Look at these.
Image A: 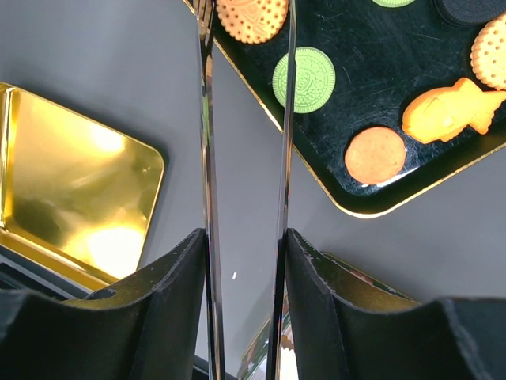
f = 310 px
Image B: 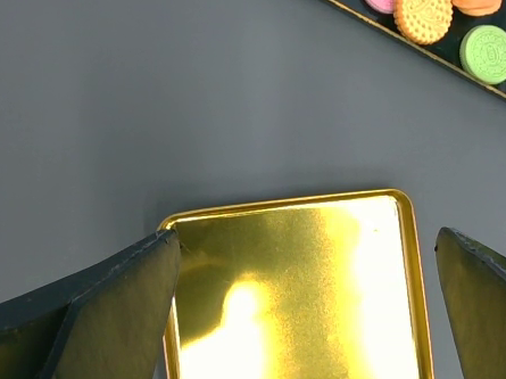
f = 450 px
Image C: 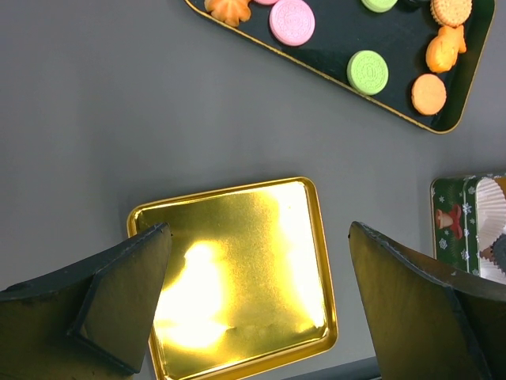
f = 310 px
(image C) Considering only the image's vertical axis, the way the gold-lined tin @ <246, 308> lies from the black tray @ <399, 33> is down.
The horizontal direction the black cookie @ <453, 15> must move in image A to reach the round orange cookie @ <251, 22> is left.
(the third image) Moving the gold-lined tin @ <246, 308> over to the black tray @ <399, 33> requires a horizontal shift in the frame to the right.
